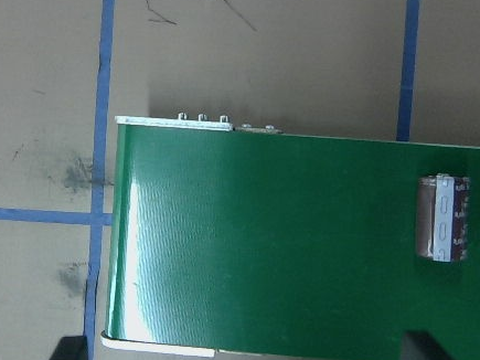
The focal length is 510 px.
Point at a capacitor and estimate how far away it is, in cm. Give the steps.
Position in the image: (444, 193)
Edge pixels: (440, 261), (444, 174)
Apparent size = sqrt((444 - 440)^2 + (261 - 174)^2) = 87 px
True size: about 5.6 cm
Distance = focal length * true size / apparent size = 510 * 5.6 / 87 = 32.8 cm
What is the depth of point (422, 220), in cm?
33.7
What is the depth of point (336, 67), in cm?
40.6
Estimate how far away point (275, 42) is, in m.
0.41
